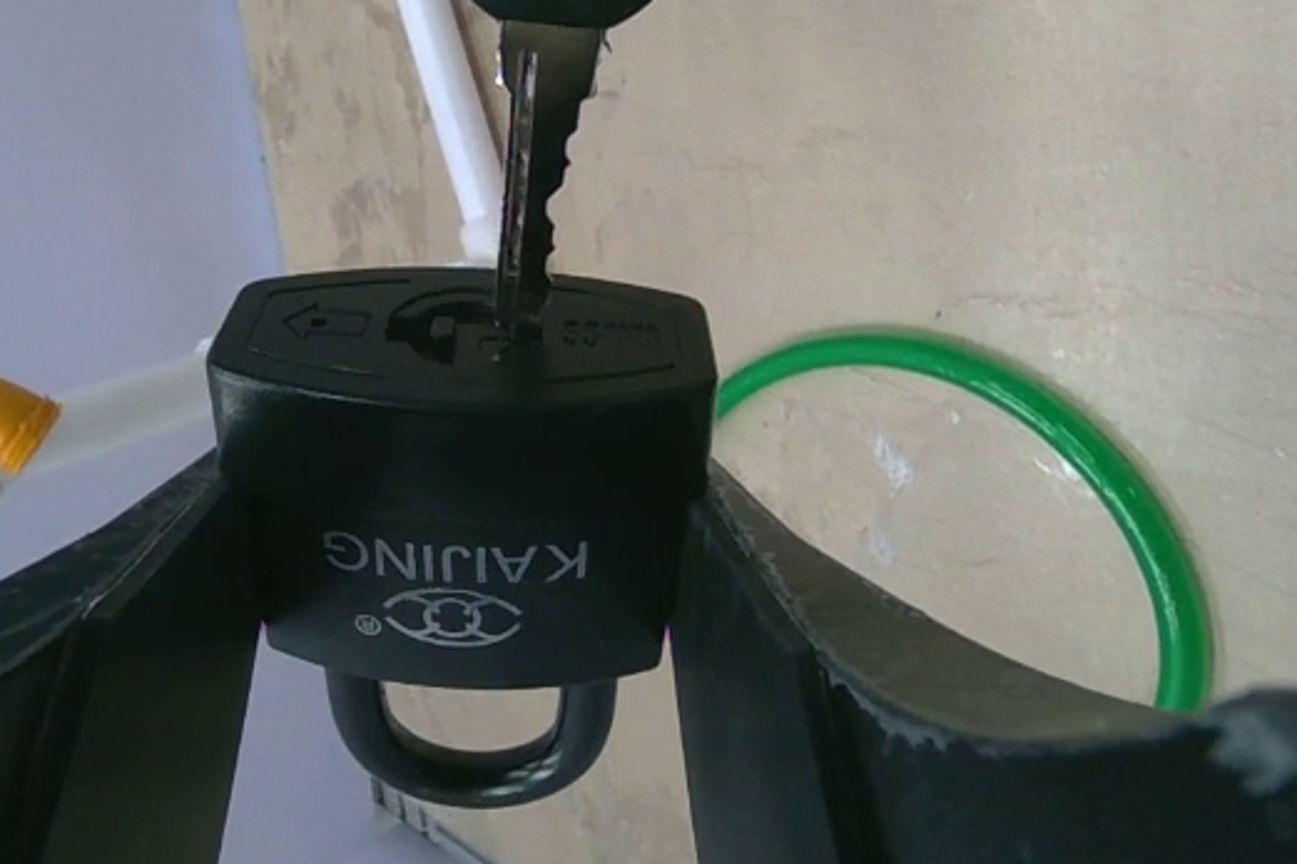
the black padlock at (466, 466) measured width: 48 mm
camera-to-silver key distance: 110 mm
